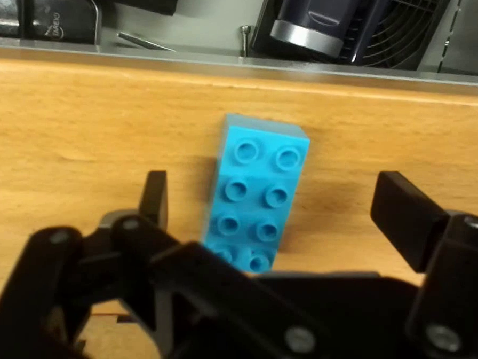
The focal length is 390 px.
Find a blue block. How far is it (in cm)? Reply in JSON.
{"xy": [256, 198], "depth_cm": 15.7}
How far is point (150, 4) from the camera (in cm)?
25.8
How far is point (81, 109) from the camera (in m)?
0.163
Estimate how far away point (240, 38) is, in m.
0.295
